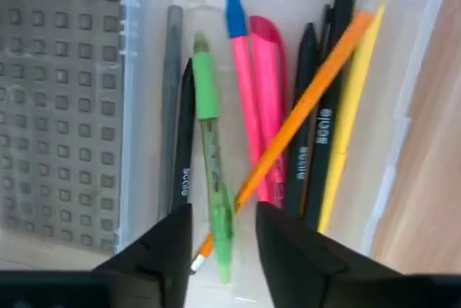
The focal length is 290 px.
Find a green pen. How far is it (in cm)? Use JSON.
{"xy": [203, 72], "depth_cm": 16.0}
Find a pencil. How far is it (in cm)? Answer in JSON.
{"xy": [340, 54], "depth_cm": 13.3}
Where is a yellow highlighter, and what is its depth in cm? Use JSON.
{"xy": [362, 55], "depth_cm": 14.1}
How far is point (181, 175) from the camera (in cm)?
18.0
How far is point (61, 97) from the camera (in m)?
0.193
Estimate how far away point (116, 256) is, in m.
0.067
